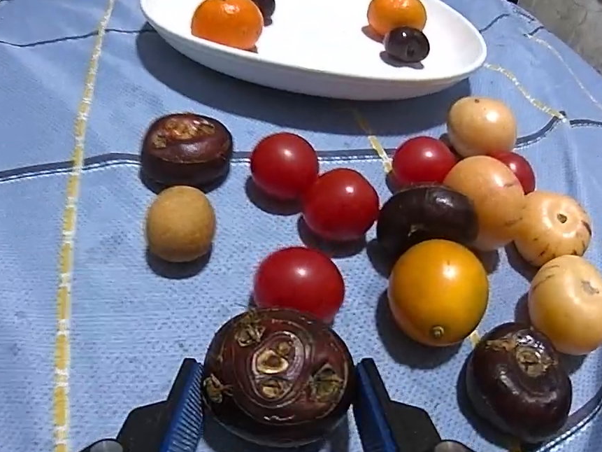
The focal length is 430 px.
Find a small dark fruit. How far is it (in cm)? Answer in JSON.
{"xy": [277, 377], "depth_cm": 10.9}
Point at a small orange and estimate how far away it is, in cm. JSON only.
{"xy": [231, 20], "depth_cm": 23.1}
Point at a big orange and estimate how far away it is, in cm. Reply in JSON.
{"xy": [436, 285], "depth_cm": 13.6}
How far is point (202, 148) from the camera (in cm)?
18.0
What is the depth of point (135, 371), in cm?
14.2
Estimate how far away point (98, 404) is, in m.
0.133
